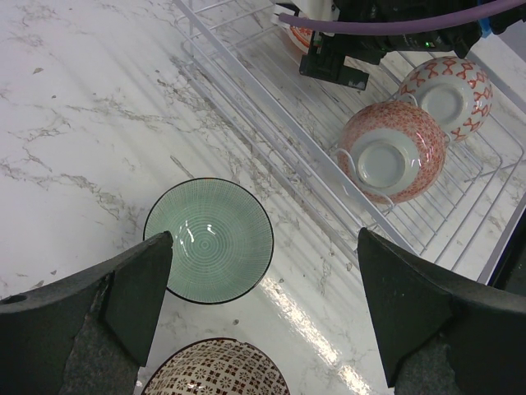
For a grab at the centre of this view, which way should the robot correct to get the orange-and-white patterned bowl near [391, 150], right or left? right
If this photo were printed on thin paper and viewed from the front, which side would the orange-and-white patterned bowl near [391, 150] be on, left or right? right
